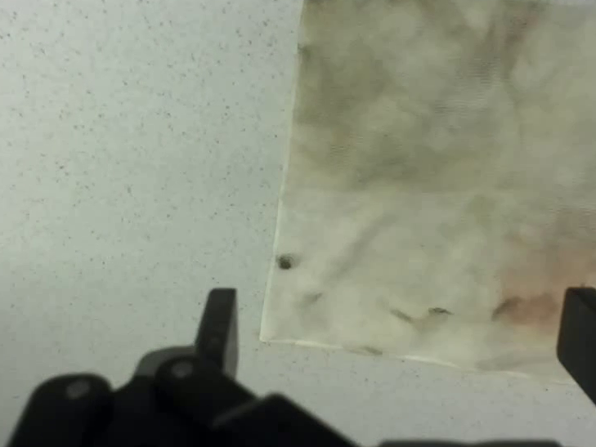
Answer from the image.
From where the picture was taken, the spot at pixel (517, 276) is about 43.6 cm away.
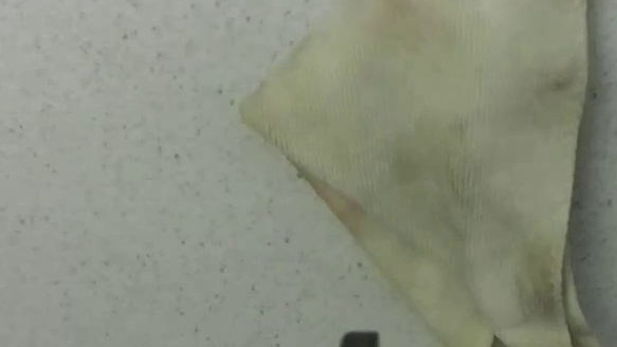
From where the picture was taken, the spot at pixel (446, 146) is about 32.0 cm away.
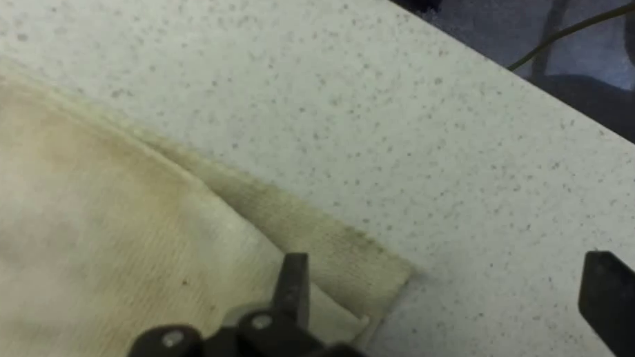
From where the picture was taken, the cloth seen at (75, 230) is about 17.8 cm away.
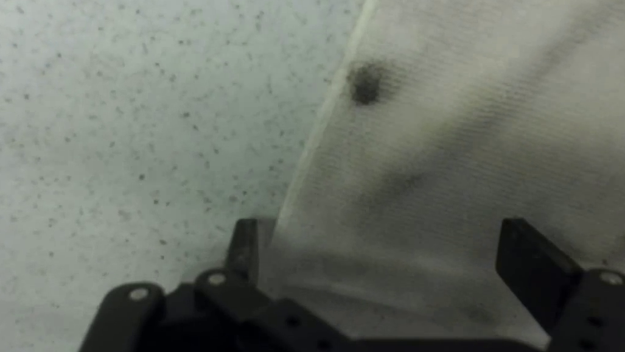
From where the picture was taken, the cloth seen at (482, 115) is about 15.6 cm away.
